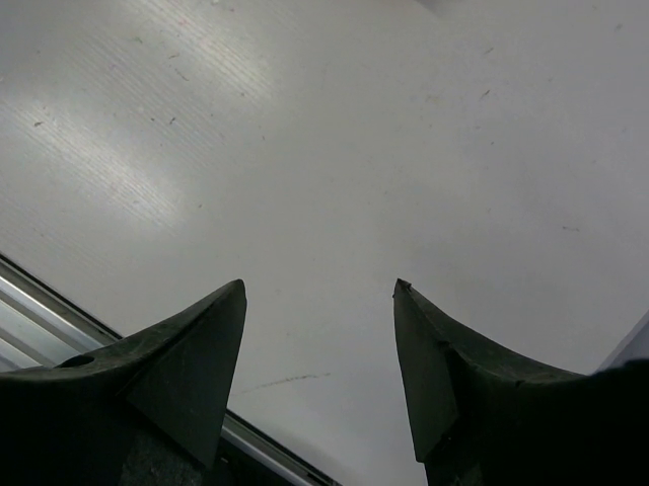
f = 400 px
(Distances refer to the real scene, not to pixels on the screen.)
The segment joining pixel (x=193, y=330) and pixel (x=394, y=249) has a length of 280 millimeters.
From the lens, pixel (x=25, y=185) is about 332 millimeters away.
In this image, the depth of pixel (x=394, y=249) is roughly 362 millimeters.
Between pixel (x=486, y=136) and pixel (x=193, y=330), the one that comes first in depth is pixel (x=193, y=330).
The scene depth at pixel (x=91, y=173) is 334 millimeters.
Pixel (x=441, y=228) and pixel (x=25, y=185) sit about 360 millimeters from each other.
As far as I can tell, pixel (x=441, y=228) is 362 millimeters from the camera.
